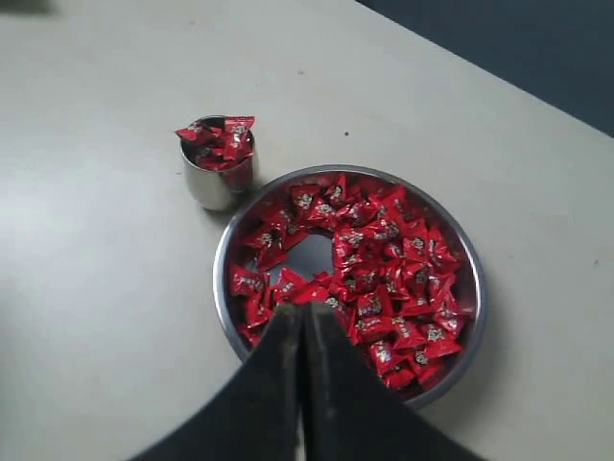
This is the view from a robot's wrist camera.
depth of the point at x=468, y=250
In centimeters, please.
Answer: 43 cm
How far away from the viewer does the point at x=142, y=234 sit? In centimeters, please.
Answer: 46 cm
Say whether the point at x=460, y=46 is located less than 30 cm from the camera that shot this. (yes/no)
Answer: no
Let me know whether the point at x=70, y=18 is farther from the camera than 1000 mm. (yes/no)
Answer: no
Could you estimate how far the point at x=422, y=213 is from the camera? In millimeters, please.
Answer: 459 mm
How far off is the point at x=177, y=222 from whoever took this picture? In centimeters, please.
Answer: 47 cm
